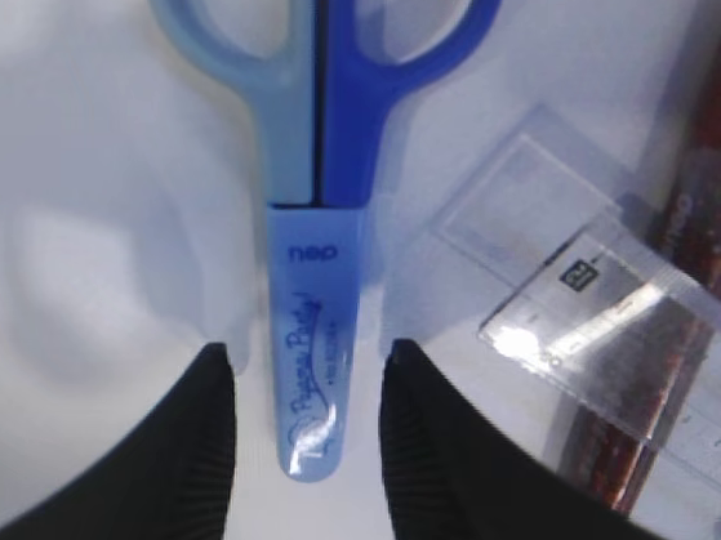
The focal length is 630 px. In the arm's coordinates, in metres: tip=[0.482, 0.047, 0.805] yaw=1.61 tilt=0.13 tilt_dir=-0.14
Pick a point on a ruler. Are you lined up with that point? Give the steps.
Ruler: pixel (599, 316)
Spot straight below the gripper: (304, 354)
Error right in the image ~ 0.052 m
Error up in the image ~ 0.014 m
Image right, in the arm's axes = (cos(yaw), sin(yaw)) = (cos(1.61), sin(1.61)) = (-0.039, 0.999)
Image up, in the arm's axes = (-sin(yaw), cos(yaw)) = (-0.999, -0.039)
Move = error right * image right + error up * image up = 0.052 * (-0.039, 0.999) + 0.014 * (-0.999, -0.039) = (-0.016, 0.051) m
Goal = tip + move = (0.482, 0.047) + (-0.016, 0.051) = (0.466, 0.098) m
Distance to move = sqrt((-0.016)**2 + 0.051**2) = 0.053 m
Lined up (within 0.02 m)? 0.053 >= 0.02, so no
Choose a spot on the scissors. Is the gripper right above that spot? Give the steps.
Scissors: pixel (315, 227)
Spot straight below the gripper: (304, 354)
Error right in the image ~ 0.002 m
Error up in the image ~ 0.027 m
Image right, in the arm's axes = (cos(yaw), sin(yaw)) = (cos(1.61), sin(1.61)) = (-0.039, 0.999)
Image up, in the arm's axes = (-sin(yaw), cos(yaw)) = (-0.999, -0.039)
Move = error right * image right + error up * image up = 0.002 * (-0.039, 0.999) + 0.027 * (-0.999, -0.039) = (-0.027, 0.001) m
Goal = tip + move = (0.482, 0.047) + (-0.027, 0.001) = (0.455, 0.048) m
Distance to move = sqrt((-0.027)**2 + 0.001**2) = 0.027 m
Lined up (within 0.02 m)? 0.027 >= 0.02, so no
